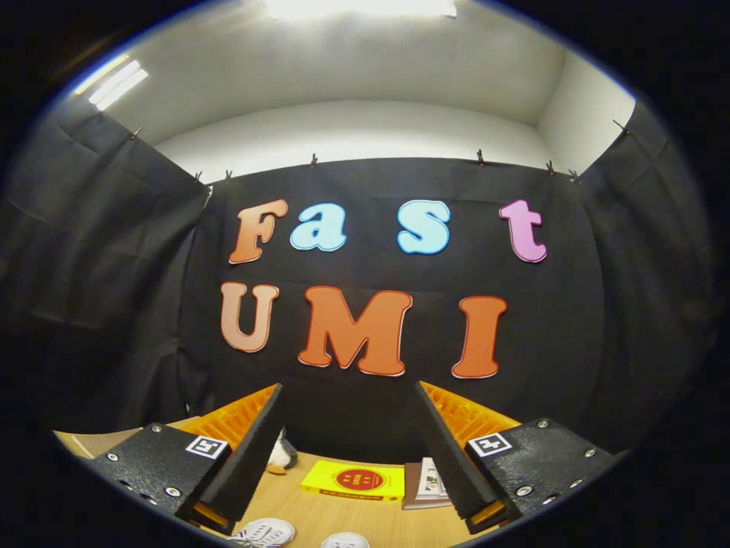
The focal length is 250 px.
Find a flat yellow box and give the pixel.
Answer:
(355, 481)

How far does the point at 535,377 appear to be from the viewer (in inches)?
23.80

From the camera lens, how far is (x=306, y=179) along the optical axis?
105.7 centimetres

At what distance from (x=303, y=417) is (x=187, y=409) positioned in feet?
2.221

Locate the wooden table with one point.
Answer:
(342, 514)

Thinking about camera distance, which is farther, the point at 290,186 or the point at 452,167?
the point at 290,186

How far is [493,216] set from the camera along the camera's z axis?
806mm

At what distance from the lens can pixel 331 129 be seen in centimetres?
166.2

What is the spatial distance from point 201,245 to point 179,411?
980 mm

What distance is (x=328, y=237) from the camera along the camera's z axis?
0.915 metres

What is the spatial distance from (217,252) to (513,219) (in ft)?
4.215

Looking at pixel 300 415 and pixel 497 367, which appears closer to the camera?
pixel 497 367

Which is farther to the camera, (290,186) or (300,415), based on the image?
(290,186)

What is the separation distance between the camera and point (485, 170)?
876mm

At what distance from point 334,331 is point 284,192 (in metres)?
0.759

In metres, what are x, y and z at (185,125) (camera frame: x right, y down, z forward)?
(-2.109, -2.117, 1.885)

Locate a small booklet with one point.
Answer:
(427,485)

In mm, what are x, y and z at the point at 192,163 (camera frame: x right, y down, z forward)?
(-1597, -1230, 1710)

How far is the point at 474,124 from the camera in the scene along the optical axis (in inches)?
60.81

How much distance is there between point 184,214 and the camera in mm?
1061
